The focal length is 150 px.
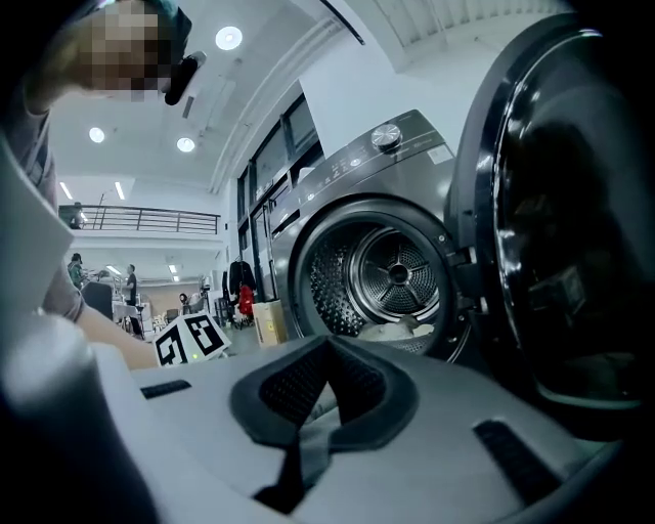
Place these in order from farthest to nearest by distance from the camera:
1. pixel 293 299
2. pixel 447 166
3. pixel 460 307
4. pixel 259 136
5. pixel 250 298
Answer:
pixel 259 136 > pixel 250 298 > pixel 293 299 > pixel 447 166 > pixel 460 307

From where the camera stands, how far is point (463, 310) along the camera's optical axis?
0.642ft

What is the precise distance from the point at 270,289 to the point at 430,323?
275.7 centimetres

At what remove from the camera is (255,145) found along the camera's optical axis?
341.0 cm

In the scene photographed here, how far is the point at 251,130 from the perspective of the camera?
3.086 m

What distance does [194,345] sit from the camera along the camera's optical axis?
124 mm

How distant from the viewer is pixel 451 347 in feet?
0.676

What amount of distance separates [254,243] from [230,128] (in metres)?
3.406

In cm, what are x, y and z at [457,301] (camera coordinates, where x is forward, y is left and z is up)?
(18.8, -20.1, -6.4)

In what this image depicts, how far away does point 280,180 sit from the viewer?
254.7 cm

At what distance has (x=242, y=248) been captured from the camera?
3.922m

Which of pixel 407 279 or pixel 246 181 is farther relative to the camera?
pixel 246 181

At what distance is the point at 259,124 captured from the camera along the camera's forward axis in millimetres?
2862

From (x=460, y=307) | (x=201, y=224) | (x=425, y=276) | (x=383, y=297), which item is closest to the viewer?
(x=460, y=307)

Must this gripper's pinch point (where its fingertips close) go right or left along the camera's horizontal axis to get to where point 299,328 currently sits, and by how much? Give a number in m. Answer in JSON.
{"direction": "left", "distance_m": 0.079}

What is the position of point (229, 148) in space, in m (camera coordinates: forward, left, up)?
(3.394, 2.763, 3.160)

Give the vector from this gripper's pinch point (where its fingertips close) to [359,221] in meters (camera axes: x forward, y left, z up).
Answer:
(0.224, -0.081, 0.137)

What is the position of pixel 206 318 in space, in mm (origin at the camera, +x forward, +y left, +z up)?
(172, 165, -82)

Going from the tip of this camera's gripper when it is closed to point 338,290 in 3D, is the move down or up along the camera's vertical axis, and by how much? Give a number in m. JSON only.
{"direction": "down", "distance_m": 0.092}

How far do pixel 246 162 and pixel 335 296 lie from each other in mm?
5010

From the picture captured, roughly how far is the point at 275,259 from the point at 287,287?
10.9 cm

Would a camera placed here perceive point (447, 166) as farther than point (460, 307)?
Yes

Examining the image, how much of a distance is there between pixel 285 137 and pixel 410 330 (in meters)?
3.677

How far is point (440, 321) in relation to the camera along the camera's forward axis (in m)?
0.224

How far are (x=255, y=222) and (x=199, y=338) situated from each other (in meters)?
3.686

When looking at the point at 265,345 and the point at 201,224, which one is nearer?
the point at 265,345

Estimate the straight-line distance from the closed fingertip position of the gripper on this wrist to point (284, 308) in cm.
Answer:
42.9
